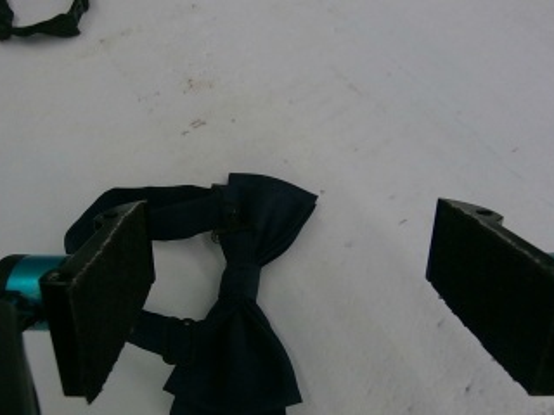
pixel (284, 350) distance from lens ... 154 mm
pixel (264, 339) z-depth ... 153 mm
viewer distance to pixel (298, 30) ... 262 mm
